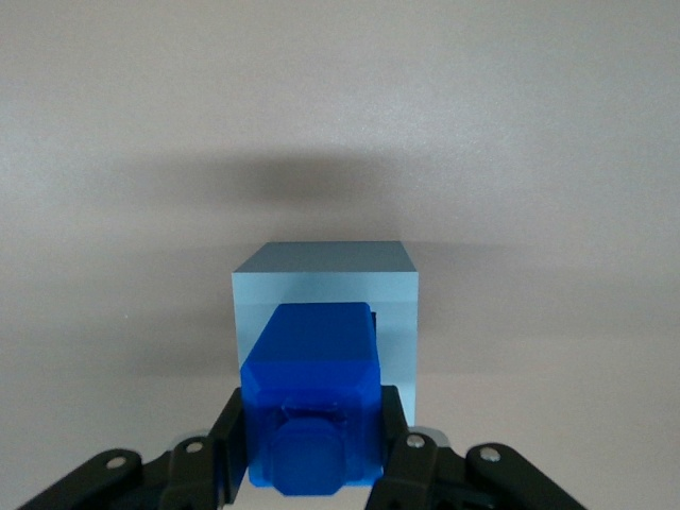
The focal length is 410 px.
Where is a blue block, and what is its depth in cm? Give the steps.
Position in the image: (310, 372)
Edges: (244, 401), (381, 397)
Apparent size = √((381 − 244)² + (401 − 397)²) = 137 px
Actual size ≈ 4.4 cm
Distance from the camera = focal length × actual size / apparent size = 410 × 4.4 / 137 = 13.2 cm
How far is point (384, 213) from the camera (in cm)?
26.7
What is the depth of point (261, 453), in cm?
13.0
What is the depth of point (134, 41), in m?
0.248
